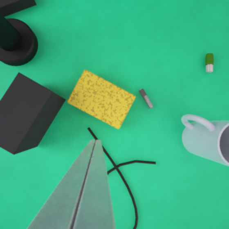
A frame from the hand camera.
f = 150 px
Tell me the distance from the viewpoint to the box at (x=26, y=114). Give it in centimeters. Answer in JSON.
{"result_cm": 23.4}
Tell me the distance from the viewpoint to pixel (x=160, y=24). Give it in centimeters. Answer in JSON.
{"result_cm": 34.1}
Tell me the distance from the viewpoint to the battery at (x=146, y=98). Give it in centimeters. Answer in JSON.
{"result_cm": 31.9}
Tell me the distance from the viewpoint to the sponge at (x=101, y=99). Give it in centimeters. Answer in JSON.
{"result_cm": 28.6}
